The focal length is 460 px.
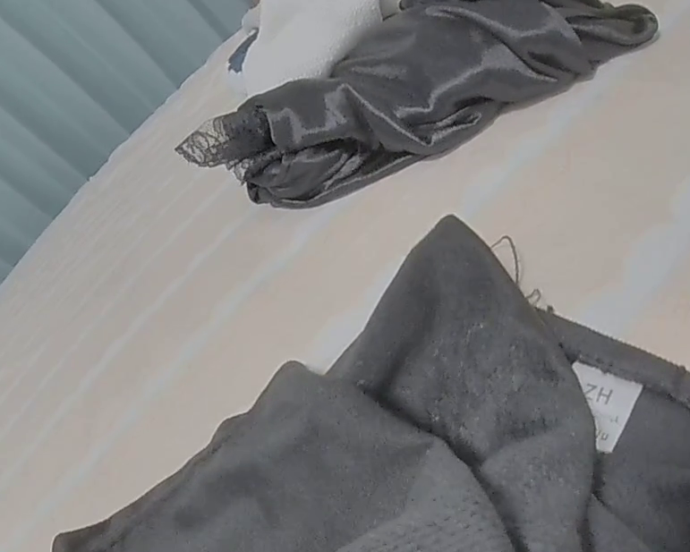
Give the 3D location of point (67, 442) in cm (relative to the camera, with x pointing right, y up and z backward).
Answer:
(-18.1, -10.2, -25.5)

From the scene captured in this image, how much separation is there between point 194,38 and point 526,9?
1.459 m

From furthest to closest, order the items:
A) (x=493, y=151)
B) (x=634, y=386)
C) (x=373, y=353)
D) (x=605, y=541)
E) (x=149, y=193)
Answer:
1. (x=149, y=193)
2. (x=493, y=151)
3. (x=373, y=353)
4. (x=634, y=386)
5. (x=605, y=541)

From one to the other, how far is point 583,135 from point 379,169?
0.329 ft

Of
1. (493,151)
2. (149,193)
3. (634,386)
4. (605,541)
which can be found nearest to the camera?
(605,541)

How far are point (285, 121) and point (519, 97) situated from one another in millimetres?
121

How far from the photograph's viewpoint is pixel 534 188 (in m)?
0.185

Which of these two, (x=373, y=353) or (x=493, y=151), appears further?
(x=493, y=151)

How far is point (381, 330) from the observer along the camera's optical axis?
0.144 metres

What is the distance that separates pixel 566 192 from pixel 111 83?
150.4 centimetres

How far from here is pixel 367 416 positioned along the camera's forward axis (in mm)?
128

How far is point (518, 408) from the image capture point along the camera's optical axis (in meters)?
0.111

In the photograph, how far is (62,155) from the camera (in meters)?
1.313

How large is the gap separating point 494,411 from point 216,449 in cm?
10.2

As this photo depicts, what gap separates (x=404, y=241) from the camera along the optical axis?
0.204 metres

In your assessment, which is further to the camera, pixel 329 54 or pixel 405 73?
pixel 329 54

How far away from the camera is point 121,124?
1375 millimetres

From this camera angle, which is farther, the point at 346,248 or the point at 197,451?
the point at 346,248

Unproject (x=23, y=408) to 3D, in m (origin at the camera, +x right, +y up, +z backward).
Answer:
(-0.292, -0.109, -0.348)

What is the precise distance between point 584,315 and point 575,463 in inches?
2.19

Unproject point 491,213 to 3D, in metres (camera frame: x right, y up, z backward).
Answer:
(0.058, 0.026, -0.187)

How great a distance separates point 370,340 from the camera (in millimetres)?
145

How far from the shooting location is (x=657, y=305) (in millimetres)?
125
